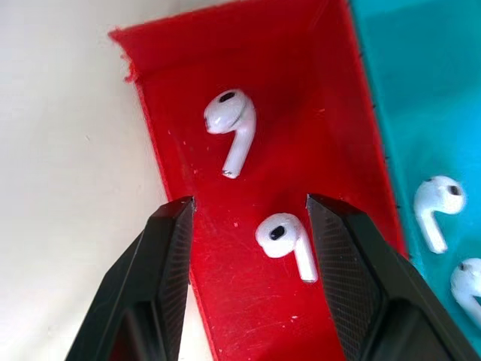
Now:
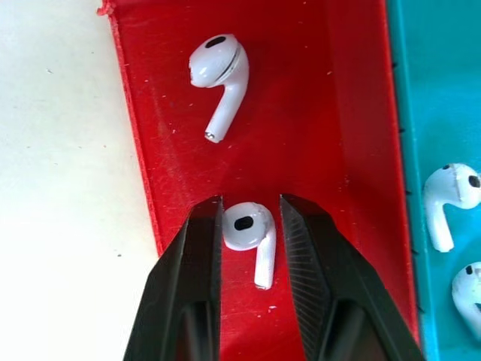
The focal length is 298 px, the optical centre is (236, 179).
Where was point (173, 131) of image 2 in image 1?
[195, 171]
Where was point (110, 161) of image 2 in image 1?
[144, 202]
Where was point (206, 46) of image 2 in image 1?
[219, 100]
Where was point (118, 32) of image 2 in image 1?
[143, 94]
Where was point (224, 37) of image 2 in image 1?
[234, 92]
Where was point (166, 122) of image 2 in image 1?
[188, 164]
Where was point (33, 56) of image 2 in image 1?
[74, 121]
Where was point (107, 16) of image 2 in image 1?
[133, 82]
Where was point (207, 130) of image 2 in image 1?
[223, 168]
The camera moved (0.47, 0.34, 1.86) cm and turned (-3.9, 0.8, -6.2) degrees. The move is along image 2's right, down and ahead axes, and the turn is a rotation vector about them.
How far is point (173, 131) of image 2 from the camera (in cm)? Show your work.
Same point in image 1: (195, 171)
Lens distortion: small
Without the rotation = (195, 171) rotated by (3.9, -0.8, 6.2) degrees = (193, 146)
Parallax in x = 193 − 173 = 20 px
Pixels from centre = 193 − 236 = -43 px
Depth = (focal length × move right − pixels from centre × move ahead) / parallax = (298 × 0.47 − (-43) × 1.86) / 20 = (140.06 − (-79.98)) / 20 = 220.04 / 20 = 11.0 cm
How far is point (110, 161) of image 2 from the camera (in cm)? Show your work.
Same point in image 1: (144, 202)
Lens distortion: small
Without the rotation = (144, 202) rotated by (3.9, -0.8, 6.2) degrees = (139, 171)
Parallax in x = 139 − 110 = 29 px
Pixels from centre = 139 − 236 = -97 px
Depth = (focal length × move right − pixels from centre × move ahead) / parallax = (298 × 0.47 − (-97) × 1.86) / 29 = (140.06 − (-180.42)) / 29 = 320.48 / 29 = 11.1 cm
